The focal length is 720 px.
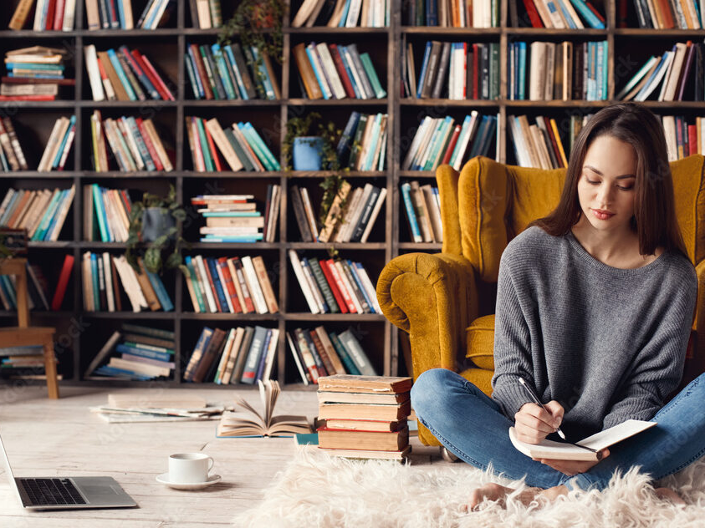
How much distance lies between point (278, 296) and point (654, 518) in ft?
7.95

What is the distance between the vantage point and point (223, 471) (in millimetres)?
1866

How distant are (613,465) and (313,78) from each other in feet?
7.76

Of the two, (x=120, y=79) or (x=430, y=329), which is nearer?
(x=430, y=329)

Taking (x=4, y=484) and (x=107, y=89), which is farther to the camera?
(x=107, y=89)

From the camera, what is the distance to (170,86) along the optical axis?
3.40 metres

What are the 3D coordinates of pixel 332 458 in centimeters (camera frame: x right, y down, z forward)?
(-5, 48, 179)

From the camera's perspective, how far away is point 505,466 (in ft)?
5.20

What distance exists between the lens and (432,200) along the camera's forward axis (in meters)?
3.27

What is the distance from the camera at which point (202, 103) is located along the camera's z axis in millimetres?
3308

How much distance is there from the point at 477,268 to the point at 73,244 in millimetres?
1972

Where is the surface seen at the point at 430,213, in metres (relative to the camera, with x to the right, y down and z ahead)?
(0.36, -0.23, 3.28)

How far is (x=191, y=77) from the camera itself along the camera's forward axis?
334cm

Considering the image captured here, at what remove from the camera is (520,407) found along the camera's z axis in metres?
1.56

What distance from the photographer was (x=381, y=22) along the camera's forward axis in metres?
3.26

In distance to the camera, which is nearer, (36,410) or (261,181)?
(36,410)

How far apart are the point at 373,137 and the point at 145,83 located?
3.59ft

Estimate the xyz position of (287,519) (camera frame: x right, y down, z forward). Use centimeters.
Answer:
(-12, 47, 132)

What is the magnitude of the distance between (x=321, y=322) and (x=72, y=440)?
1.49 meters

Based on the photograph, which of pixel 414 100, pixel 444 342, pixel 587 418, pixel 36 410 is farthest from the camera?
pixel 414 100

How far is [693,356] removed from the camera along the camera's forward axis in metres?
1.90

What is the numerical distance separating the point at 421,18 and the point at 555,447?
2401mm

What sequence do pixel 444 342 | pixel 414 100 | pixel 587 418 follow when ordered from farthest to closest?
pixel 414 100 > pixel 444 342 > pixel 587 418
